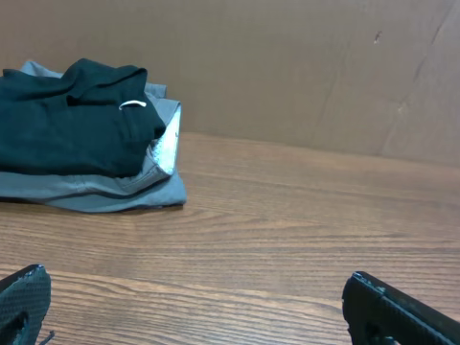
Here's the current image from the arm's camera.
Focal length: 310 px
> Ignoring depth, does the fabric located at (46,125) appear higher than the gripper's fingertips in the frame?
Yes.
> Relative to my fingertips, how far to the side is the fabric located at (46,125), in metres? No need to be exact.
Left 0.18 metres.
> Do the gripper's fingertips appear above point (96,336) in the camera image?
Yes.
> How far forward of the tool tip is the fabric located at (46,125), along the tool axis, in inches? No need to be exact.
Around 11 inches.
